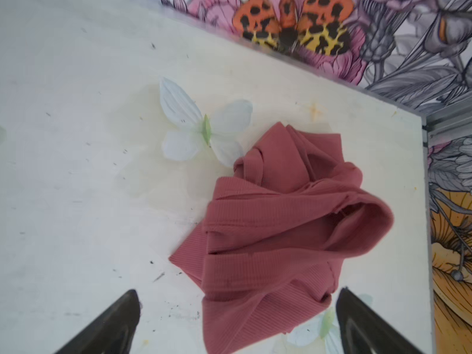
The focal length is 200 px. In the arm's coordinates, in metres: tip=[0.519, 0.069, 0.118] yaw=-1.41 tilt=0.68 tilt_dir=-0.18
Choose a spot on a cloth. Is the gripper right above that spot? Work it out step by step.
Cloth: pixel (281, 219)
Where the gripper would land: (221, 279)
Error right in the picture ≈ 0.041 m
Error up in the picture ≈ 0.035 m
Picture right, in the arm's axes = (cos(yaw), sin(yaw)) = (cos(-1.41), sin(-1.41)) = (0.160, -0.987)
Picture up, in the arm's axes = (-sin(yaw), cos(yaw)) = (0.987, 0.160)
Move = error right * picture right + error up * picture up = 0.041 * (0.160, -0.987) + 0.035 * (0.987, 0.160) = (0.041, -0.035) m
New position = tip + move = (0.519, 0.069) + (0.041, -0.035) = (0.560, 0.034) m
Length of the move = sqrt(0.041^2 + (-0.035)^2) = 0.054 m
Lined up (within 0.02 m)? 0.054 >= 0.02, so no
